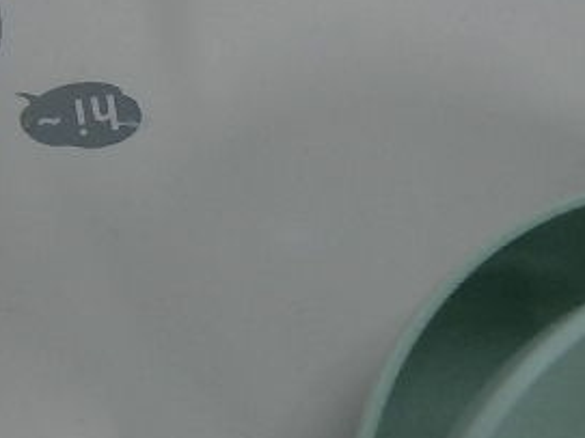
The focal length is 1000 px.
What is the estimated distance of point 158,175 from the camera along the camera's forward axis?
24.7cm

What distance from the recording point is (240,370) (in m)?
0.25

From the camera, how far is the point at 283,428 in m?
0.25

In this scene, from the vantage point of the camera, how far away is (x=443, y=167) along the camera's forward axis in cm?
25.6

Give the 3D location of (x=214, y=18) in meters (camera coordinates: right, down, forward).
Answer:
(-0.020, -0.050, 0.250)

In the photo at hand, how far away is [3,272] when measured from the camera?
24.2 cm

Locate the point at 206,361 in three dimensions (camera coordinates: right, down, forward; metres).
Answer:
(-0.021, 0.034, 0.247)

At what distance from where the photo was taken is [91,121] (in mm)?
246

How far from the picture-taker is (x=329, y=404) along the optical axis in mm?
250

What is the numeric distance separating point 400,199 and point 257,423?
65 millimetres

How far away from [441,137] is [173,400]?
0.09m

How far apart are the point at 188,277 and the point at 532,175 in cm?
9.2

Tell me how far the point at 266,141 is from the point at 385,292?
48mm

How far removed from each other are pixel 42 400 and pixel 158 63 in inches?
3.35

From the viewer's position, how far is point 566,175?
26.0 centimetres

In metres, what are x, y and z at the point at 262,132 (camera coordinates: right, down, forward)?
(-0.008, -0.022, 0.251)

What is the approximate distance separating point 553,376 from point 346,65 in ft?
0.34

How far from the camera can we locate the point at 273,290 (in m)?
0.25
